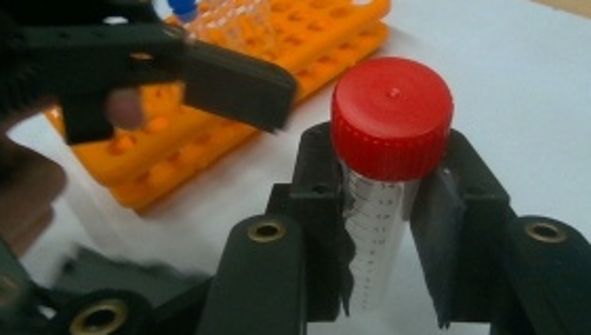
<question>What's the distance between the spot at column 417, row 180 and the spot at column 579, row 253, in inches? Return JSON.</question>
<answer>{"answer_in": 1.2}</answer>
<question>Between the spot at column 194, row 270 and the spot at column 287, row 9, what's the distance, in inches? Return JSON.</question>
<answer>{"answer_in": 8.2}</answer>
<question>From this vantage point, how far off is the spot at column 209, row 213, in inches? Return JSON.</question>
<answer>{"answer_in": 11.4}</answer>
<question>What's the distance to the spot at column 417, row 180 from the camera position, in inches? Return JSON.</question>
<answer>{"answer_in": 3.3}</answer>
